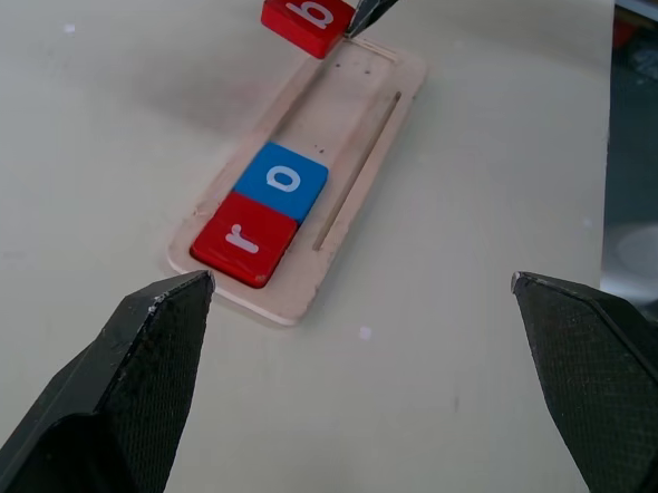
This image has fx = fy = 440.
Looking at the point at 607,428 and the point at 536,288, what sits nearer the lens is the point at 607,428.
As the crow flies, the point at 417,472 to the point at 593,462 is 8.7 centimeters.
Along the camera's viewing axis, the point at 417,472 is 14.9 centimeters out.
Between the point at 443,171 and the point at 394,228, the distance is 4.4 centimeters.
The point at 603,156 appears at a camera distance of 24.5 centimeters.
